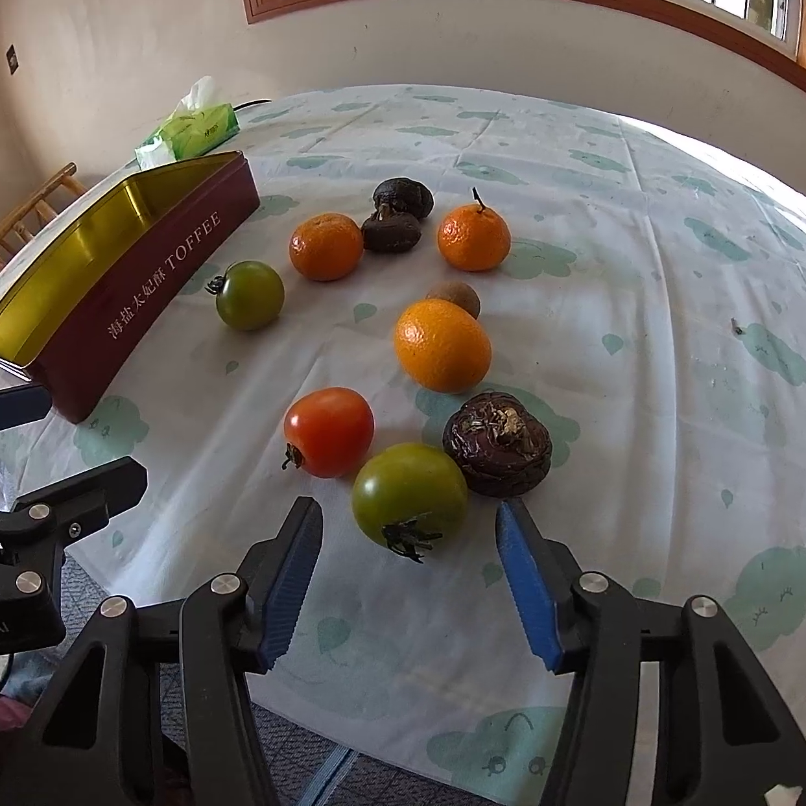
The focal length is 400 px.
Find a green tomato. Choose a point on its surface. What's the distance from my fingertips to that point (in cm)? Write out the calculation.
Where the fingertips would meet: at (412, 513), depth ≈ 12.9 cm
Green tomato: at (409, 493), depth ≈ 11.2 cm
Forward = object depth - fingertip depth = 11.2 - 12.9 = -1.7 cm
Right of the fingertips ≈ -0.1 cm
Down from the fingertips ≈ -1.1 cm
Distance = √(forward² + right² + down²) = √((-1.7)² + (-0.1)² + (-1.1)²) = 2.0 cm
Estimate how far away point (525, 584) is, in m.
0.088
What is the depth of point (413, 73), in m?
0.744
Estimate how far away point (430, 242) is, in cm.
23.1
